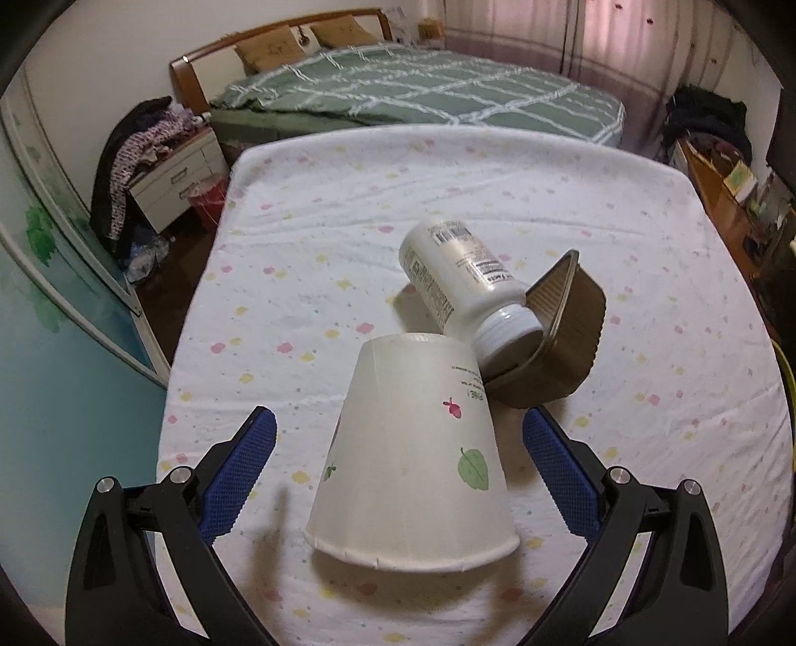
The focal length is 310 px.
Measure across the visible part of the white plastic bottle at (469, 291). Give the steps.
Physical size ≈ 4.3 cm
Edges: (437, 322), (501, 263)
Size in the image = sqrt((501 - 437)^2 + (322 - 263)^2) = 87 px
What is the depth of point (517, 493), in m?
0.127
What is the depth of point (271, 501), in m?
0.130
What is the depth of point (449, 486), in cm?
8.5
